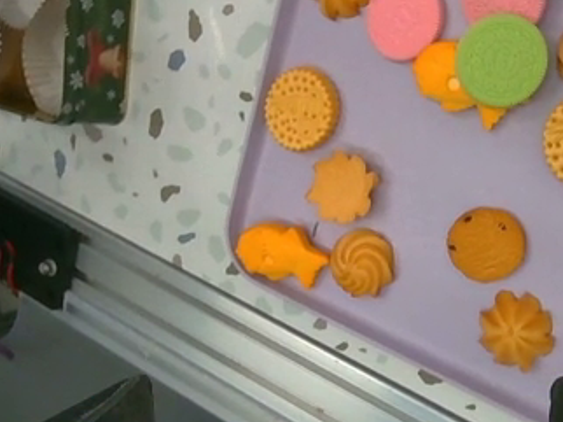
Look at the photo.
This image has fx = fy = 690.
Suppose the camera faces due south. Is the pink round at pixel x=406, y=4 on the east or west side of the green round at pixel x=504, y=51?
East.
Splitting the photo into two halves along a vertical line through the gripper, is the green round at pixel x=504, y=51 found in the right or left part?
Right.
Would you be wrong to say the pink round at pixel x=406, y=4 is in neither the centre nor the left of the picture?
No.
